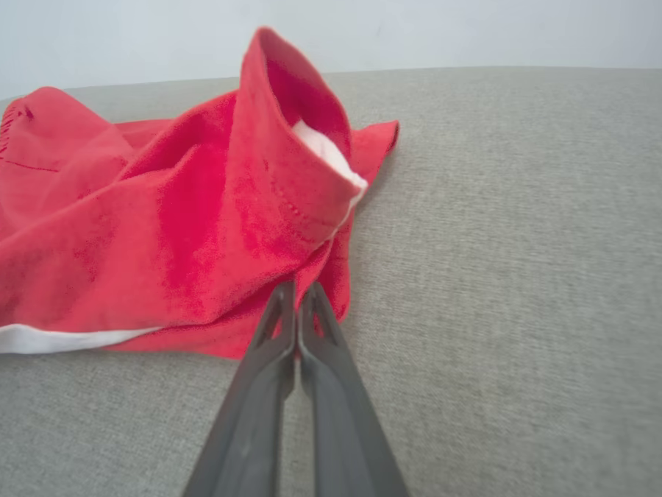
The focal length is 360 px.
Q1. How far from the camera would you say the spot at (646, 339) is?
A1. 12.4 centimeters or so.

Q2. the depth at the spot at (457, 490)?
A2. Roughly 10.0 centimeters from the viewpoint.

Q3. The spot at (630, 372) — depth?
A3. The spot at (630, 372) sits about 11.7 centimeters away.

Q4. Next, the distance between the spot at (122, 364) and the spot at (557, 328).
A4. Close to 17.0 centimeters.

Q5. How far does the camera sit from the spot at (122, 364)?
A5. It's roughly 14.2 centimeters from the lens.

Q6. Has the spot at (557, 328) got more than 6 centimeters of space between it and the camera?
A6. Yes

